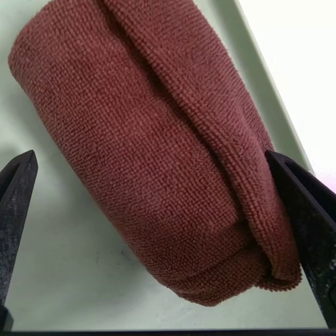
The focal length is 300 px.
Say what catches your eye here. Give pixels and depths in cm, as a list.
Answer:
- folded reddish-brown terry cloth (154, 153): 10.3 cm

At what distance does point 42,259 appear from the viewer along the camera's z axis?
135mm

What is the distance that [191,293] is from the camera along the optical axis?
11.7 centimetres

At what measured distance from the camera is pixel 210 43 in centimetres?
10.9

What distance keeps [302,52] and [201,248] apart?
14.4 cm

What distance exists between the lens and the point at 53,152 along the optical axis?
5.50 inches

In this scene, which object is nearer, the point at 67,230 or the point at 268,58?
the point at 67,230

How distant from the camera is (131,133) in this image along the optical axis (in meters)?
0.102

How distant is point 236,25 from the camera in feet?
0.567

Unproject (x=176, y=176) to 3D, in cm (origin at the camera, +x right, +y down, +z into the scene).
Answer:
(0.3, 0.3, 10.4)

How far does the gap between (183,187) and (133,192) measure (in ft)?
0.058

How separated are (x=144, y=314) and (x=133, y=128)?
0.098m

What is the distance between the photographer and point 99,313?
14.2 cm

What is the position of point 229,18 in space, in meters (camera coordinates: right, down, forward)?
(0.034, -0.083, 0.173)

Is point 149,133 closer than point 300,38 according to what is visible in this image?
Yes

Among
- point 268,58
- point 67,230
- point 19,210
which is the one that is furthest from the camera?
point 268,58

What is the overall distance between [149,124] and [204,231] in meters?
0.042

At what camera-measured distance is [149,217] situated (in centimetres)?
10.8
